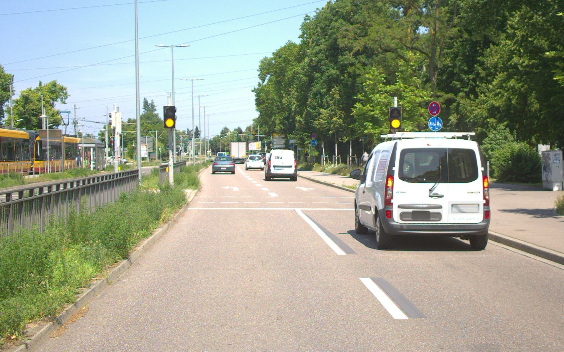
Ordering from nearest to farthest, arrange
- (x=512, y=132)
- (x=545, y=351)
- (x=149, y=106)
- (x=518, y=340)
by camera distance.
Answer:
(x=545, y=351) < (x=518, y=340) < (x=149, y=106) < (x=512, y=132)

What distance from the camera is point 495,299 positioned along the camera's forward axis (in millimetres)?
10563

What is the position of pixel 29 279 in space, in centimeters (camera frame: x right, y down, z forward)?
(-218, 93, 876)

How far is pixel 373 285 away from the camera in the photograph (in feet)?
38.2

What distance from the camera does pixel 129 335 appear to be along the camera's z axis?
332 inches

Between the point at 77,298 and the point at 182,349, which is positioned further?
the point at 77,298

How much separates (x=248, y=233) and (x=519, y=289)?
8.54 m

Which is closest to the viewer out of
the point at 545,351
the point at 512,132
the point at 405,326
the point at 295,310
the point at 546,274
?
the point at 545,351

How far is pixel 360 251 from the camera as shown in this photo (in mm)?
15728

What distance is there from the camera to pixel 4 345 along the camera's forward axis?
7219 mm

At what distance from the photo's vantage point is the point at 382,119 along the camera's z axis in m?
56.9

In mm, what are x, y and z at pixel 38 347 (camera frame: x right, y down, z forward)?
(-1808, 1297, 7511)

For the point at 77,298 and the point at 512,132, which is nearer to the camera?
the point at 77,298

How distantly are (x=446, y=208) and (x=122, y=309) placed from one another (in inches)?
268

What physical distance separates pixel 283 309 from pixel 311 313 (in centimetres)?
41

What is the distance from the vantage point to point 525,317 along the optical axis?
945cm

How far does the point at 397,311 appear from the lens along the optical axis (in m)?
9.67

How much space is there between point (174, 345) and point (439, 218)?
806 cm

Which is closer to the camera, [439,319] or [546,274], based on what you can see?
[439,319]

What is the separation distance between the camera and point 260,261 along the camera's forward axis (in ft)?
46.6

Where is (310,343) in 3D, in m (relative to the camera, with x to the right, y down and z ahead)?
(0.24, 1.37, 8.12)

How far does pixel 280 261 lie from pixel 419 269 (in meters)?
2.00

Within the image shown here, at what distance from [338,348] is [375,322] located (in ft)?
4.42
